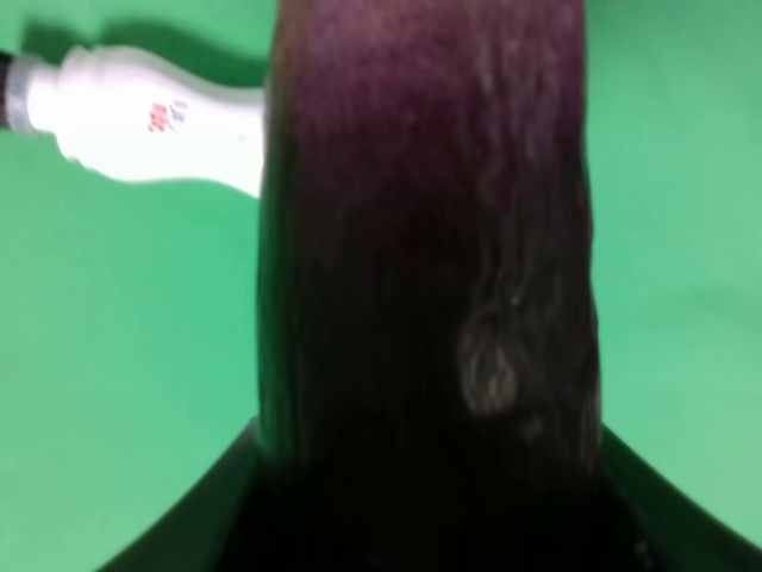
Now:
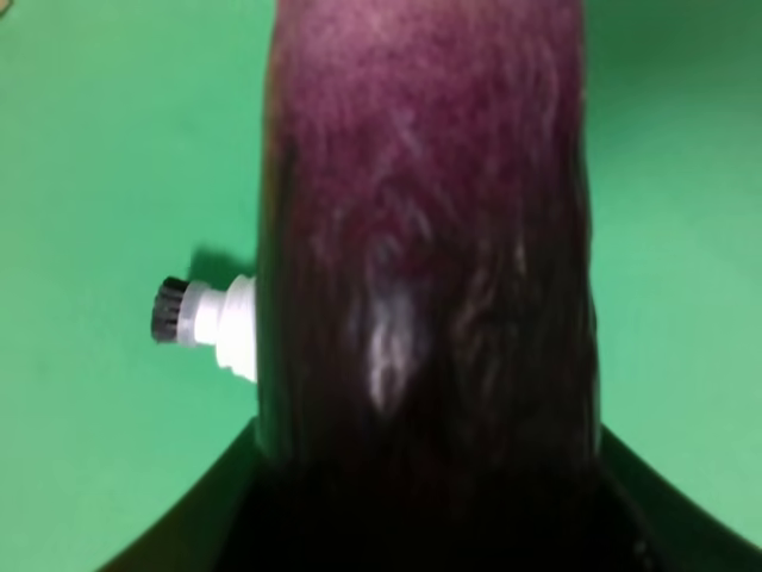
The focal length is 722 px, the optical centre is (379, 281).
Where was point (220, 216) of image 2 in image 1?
out of view
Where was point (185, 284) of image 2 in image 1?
[12, 56]
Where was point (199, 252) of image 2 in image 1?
[33, 27]
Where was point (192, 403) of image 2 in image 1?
[40, 210]
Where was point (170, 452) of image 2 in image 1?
[20, 266]
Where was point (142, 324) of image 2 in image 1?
out of view
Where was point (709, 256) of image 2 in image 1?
[612, 44]
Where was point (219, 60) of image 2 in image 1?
out of view
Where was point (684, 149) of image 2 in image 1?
out of view
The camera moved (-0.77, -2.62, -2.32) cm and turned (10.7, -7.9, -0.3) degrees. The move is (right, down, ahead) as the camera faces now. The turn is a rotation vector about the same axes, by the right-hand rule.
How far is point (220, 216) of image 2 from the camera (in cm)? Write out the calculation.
In image 1: out of view, so can't triangulate
Depth: about 29.9 cm
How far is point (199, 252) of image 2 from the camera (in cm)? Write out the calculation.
In image 1: (33, 27)
Lens distortion: small
Corrected for the turn = (33, 27) rotated by (-10.7, 7.9, 0.3) degrees = (162, 179)
Parallax in y = 179 - 252 = -73 px
Pixels from centre = 179 - 281 = -102 px
Depth = (focal length * move down - pixels from centre * move ahead) / parallax = (722 * (-2.62) - (-102) * (-2.32)) / (-73) = (-1891.64 - 236.64) / (-73) = -2128.28 / (-73) = 29.2 cm
